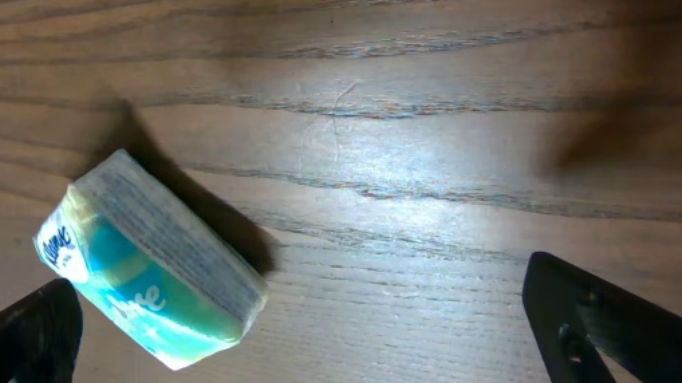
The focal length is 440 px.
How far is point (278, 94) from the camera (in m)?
0.121
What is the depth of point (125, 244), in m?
0.135
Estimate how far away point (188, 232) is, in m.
0.147
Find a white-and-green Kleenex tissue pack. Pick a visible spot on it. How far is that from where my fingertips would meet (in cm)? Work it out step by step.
Where the fingertips would meet: at (287, 303), depth ≈ 9.5 cm
White-and-green Kleenex tissue pack: at (123, 240), depth ≈ 13.5 cm
Ahead = object depth − fingertip depth = 13.5 − 9.5 = 4.0 cm
Right of the fingertips ≈ -5.1 cm
Down from the fingertips ≈ -0.5 cm
Straight-line distance = √(ahead² + right² + down²) = √(4.0² + (-5.1)² + (-0.5)²) = 6.5 cm
